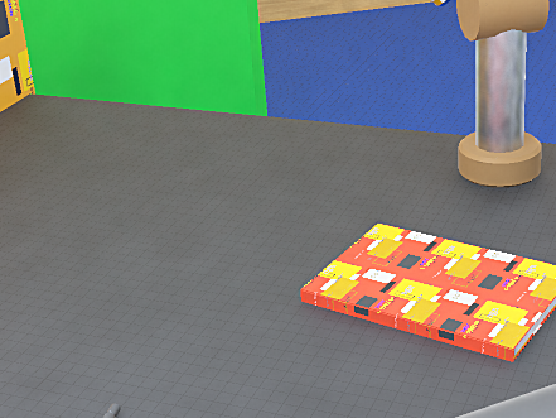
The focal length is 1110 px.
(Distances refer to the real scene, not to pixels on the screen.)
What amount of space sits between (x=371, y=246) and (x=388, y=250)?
0.019 m

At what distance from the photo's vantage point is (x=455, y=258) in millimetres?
1059

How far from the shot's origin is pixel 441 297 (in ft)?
3.278

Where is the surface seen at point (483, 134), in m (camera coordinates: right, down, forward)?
(0.225, -0.081, 1.213)

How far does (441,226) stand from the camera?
3.755ft

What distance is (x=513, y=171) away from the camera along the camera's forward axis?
1.200 m

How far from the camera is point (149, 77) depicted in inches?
101.64

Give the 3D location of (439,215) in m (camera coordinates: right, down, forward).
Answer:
(0.170, 0.007, 1.167)

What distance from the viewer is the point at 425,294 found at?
100.5 centimetres

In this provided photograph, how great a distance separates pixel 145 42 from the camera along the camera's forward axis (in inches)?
100.09

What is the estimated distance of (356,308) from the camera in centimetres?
100.1

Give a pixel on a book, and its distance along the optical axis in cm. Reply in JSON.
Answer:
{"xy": [443, 289], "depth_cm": 101.0}
